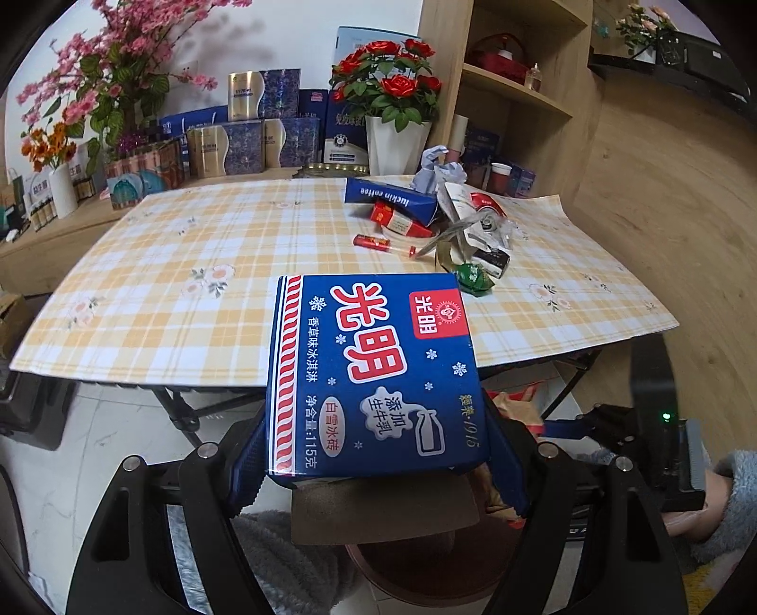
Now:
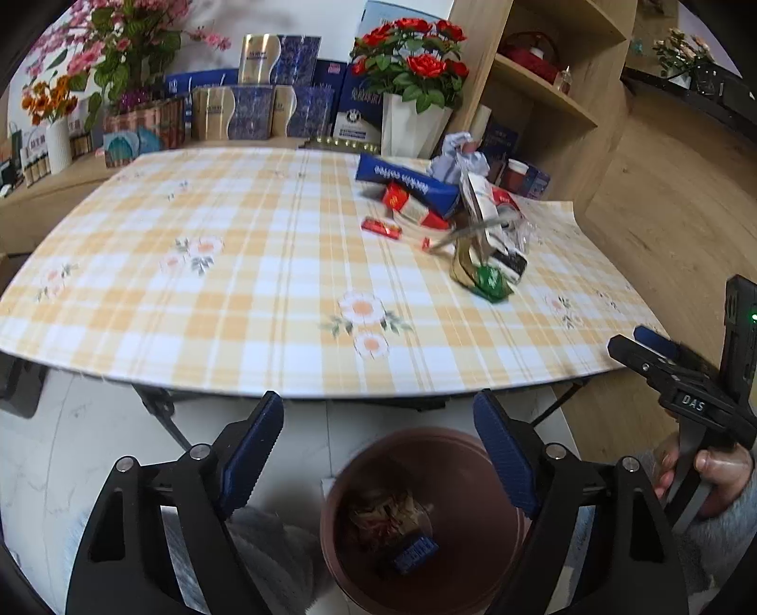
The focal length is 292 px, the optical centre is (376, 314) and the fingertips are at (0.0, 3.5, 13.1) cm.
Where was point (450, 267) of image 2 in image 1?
[435, 269]
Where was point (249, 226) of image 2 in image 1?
[255, 252]
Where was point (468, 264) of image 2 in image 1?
[448, 264]
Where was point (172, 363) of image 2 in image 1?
[200, 368]
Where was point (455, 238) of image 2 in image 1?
[435, 243]
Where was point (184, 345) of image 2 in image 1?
[209, 353]
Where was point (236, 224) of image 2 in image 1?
[243, 252]
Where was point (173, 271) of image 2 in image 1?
[193, 296]
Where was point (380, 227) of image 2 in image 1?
[370, 242]
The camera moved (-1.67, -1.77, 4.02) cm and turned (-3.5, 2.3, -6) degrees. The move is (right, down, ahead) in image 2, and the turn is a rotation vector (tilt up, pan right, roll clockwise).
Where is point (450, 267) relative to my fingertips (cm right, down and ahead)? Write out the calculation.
Match in image 1: (435, 269)
Lens distortion: small
With the camera's turn undone = (435, 269) rotated by (3.5, -2.3, 6) degrees = (429, 257)
Parallax in x = 429 - 450 = -21 px
Pixels from centre = 429 - 376 = 53 px
Depth = (focal length * move right - pixels from centre * move ahead) / parallax = (292 * (-1.67) - 53 * 4.02) / (-21) = (-487.64 - 213.06) / (-21) = -700.7 / (-21) = 33.4 cm
Right of the camera ≈ 8.8 cm
Down from the camera ≈ -5.5 cm
From the fingertips = (right, down, depth) - fingertips = (8.8, -5.5, 33.4) - (0.0, 3.5, 13.1) = (8.8, -9.0, 20.3) cm
Is that point where the fingertips would close? no
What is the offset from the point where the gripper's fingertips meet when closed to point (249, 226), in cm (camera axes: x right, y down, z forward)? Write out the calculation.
Match in image 1: (255, 252)
Lens distortion: too large to triangulate
Depth ≈ 29.5 cm
Right of the camera ≈ -14.2 cm
Down from the camera ≈ -9.9 cm
From the fingertips = (right, down, depth) - fingertips = (-14.2, -9.9, 29.5) - (0.0, 3.5, 13.1) = (-14.2, -13.4, 16.4) cm
Is that point where the fingertips would close? no
